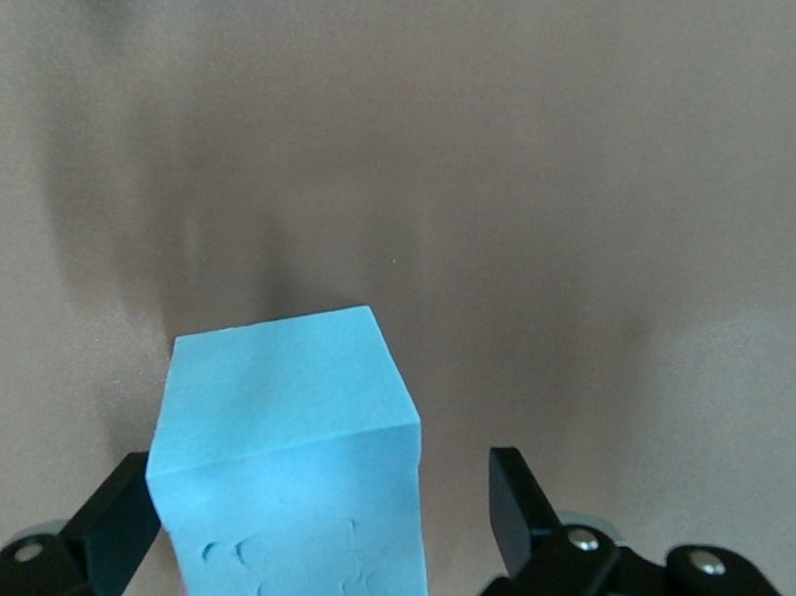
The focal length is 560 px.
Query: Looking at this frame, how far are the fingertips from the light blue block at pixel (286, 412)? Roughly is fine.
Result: ~2 inches
